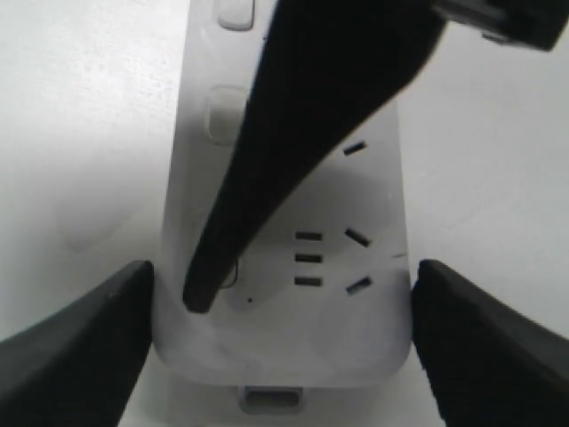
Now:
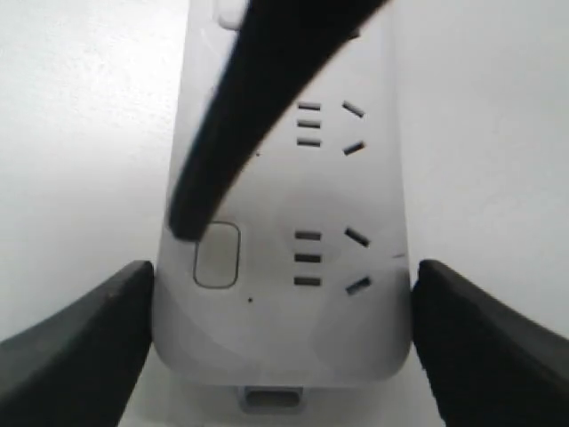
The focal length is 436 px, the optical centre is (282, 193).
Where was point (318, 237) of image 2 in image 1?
[319, 238]
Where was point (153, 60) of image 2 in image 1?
[153, 61]
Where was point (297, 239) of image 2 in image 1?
[298, 240]
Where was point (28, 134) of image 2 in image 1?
[27, 134]
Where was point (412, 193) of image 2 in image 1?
[411, 194]
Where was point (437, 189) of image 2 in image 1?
[437, 189]
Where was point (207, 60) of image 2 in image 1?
[207, 59]
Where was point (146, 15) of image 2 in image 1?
[146, 16]
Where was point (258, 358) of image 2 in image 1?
[257, 357]
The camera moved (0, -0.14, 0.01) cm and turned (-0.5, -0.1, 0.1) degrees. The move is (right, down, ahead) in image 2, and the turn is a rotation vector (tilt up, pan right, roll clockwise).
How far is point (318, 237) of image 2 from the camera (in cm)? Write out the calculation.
Match in image 1: (319, 238)
Lens distortion: small
Without the rotation = (319, 238) rotated by (0.5, 0.1, -0.1) degrees = (320, 234)
Parallax in y = 234 - 237 = -3 px, too small to triangulate
Depth: about 11.9 cm
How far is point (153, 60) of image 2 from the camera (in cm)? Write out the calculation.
Match in image 1: (153, 61)
Lens distortion: small
Without the rotation = (153, 61) rotated by (0.5, 0.1, -0.1) degrees = (153, 57)
Parallax in y = 57 - 60 = -3 px, too small to triangulate
Depth: about 17.0 cm
